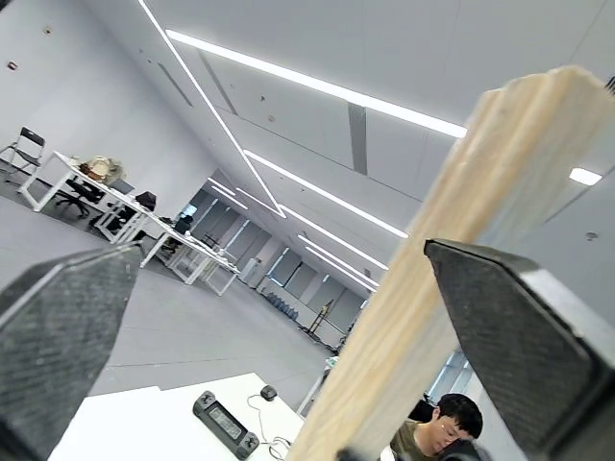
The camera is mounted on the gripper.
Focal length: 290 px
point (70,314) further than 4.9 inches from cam no
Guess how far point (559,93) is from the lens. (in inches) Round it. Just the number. 4
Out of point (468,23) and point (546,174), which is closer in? point (546,174)
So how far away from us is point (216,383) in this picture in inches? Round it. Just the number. 35
